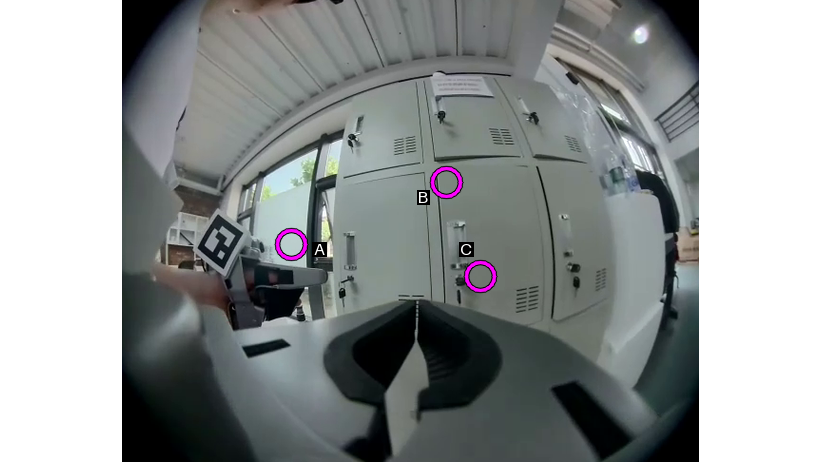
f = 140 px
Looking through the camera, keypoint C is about 12 inches away.
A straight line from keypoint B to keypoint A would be 71 inches long.
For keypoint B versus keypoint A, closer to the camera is keypoint B.
